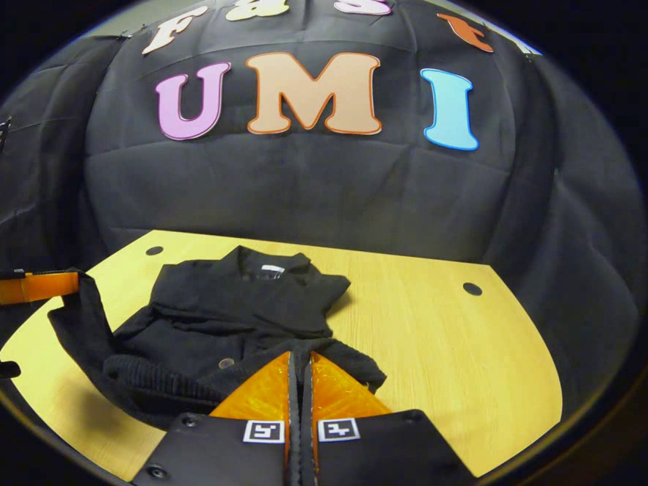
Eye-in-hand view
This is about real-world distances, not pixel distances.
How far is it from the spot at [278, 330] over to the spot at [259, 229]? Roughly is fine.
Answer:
Approx. 18 inches
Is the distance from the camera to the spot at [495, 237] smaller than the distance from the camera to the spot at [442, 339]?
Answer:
No
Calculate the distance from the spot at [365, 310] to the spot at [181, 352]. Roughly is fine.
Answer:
Approx. 11 inches
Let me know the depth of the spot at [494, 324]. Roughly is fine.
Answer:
Approx. 14 inches
